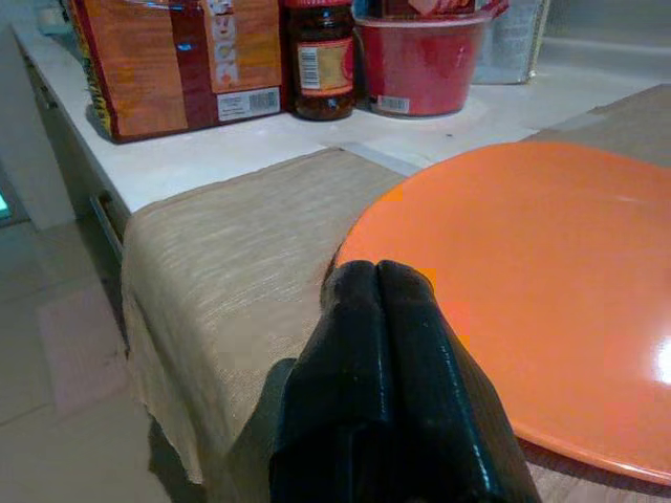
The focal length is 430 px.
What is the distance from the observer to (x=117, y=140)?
37.3 cm

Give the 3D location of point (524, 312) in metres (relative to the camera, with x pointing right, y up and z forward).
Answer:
(0.078, -0.025, 0.178)

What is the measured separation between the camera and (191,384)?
0.598ft

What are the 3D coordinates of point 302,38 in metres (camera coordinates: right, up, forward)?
(-0.033, 0.193, 0.380)

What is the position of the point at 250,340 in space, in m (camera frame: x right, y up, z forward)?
(-0.036, -0.036, 0.173)

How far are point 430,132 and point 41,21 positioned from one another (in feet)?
3.305

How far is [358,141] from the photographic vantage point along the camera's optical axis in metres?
0.371

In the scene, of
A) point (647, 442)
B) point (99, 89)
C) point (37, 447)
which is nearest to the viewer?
point (647, 442)

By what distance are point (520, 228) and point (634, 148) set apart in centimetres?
19.0

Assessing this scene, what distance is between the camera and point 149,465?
0.835 meters

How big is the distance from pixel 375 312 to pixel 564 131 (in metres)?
0.375

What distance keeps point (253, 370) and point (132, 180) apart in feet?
0.716

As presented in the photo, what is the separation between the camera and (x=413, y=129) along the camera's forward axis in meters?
0.397

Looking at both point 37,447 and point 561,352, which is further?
point 37,447

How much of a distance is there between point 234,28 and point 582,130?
12.65 inches

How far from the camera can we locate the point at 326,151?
1.135ft

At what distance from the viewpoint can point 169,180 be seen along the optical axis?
12.26 inches

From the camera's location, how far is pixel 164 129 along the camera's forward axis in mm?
386

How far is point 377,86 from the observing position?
0.418m

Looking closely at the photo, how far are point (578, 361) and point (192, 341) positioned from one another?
0.505 ft

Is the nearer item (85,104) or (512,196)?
(512,196)

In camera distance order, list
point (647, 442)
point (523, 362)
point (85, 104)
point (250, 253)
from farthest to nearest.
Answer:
point (85, 104) → point (250, 253) → point (523, 362) → point (647, 442)

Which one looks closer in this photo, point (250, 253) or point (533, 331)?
point (533, 331)
